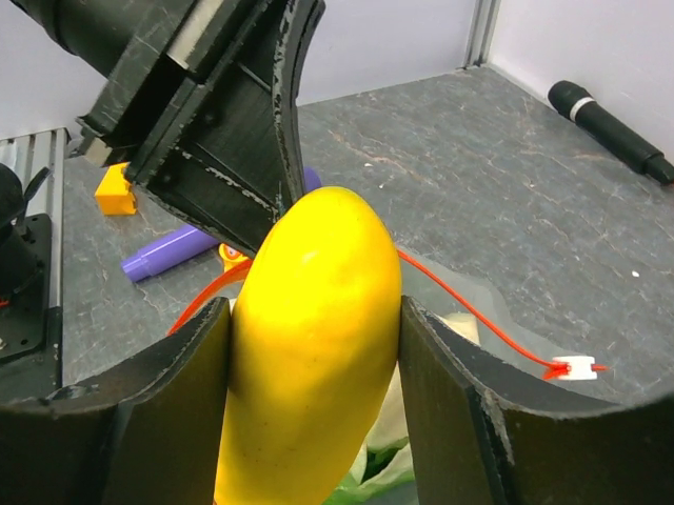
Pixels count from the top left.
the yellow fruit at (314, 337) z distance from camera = 12.0 cm
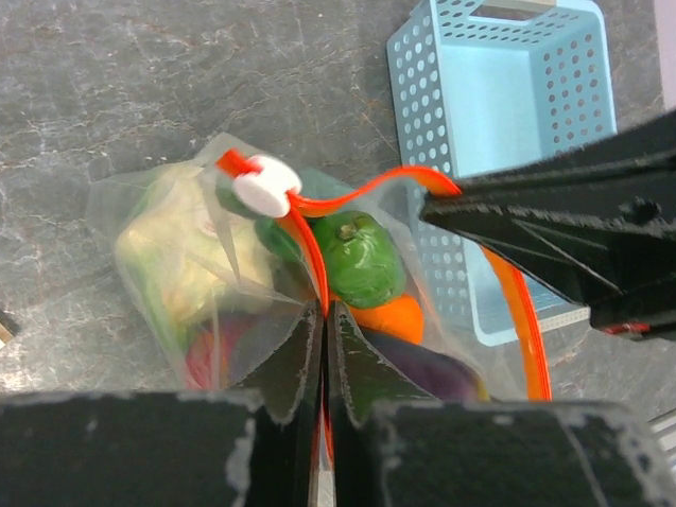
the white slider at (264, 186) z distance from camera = 17.1 cm
